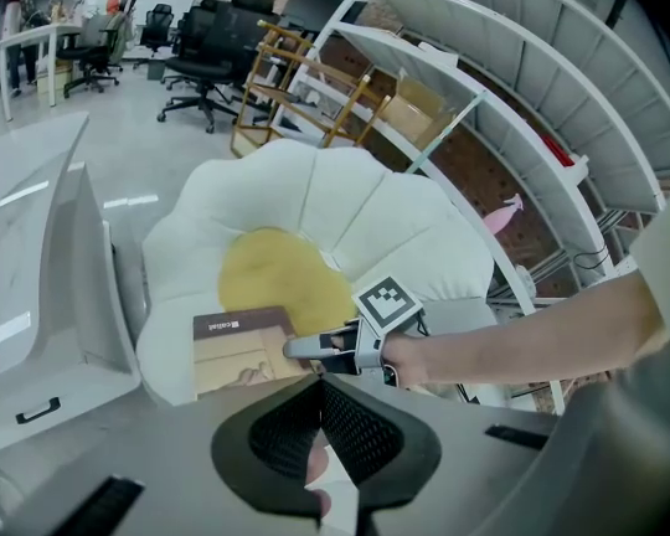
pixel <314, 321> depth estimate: 387 mm
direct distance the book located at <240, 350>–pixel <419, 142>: 1022 mm
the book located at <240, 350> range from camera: 236 mm
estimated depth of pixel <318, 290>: 448 mm
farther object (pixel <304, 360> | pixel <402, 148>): pixel <402, 148>
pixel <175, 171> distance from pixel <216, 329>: 932 mm
